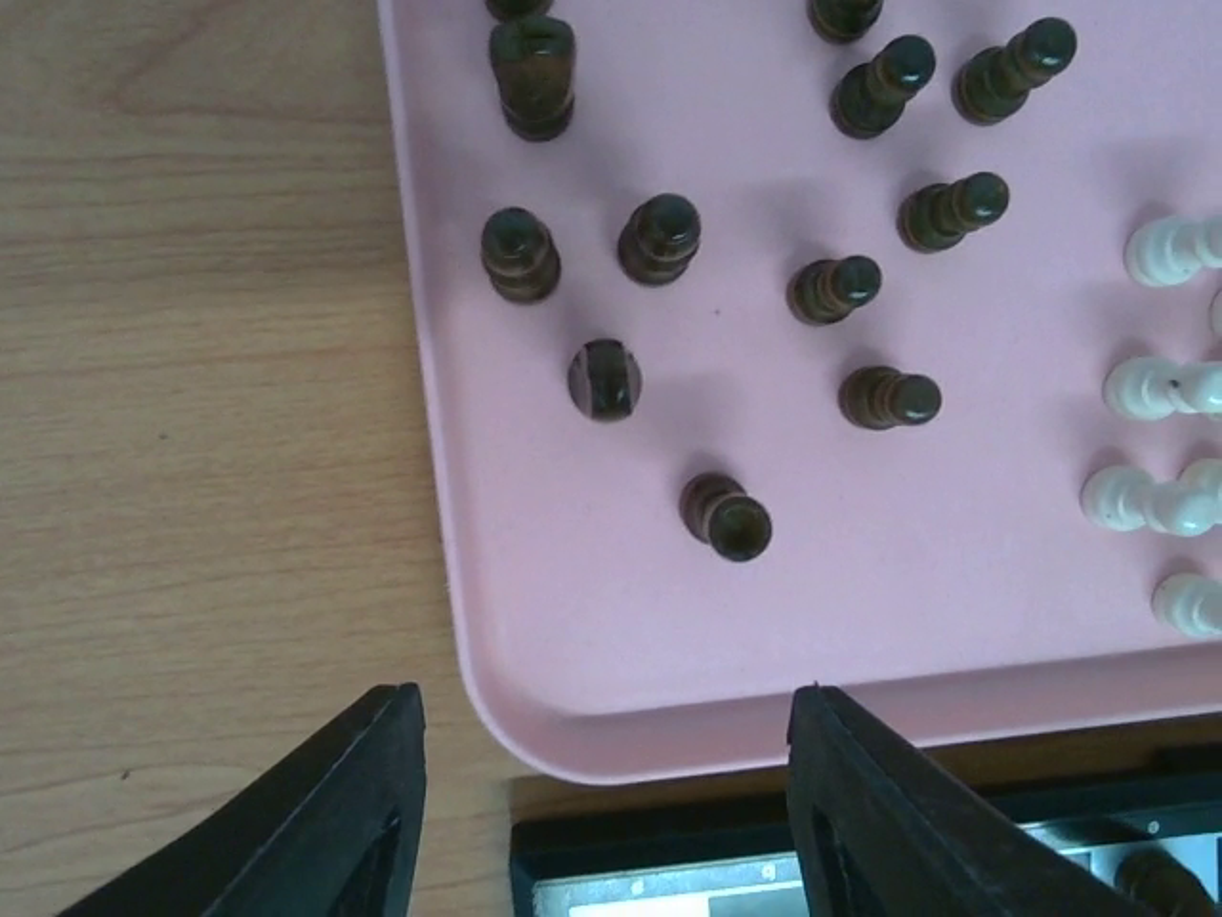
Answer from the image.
Lengthwise, the dark pawn at 871,96 comes in at around 2.6 centimetres.
In reality, the dark pawn at 871,96 is 1.2 centimetres wide.
Comparing how far the dark pawn at 871,96 and the pink tray at 936,577 are from the camera, the farther is the pink tray.
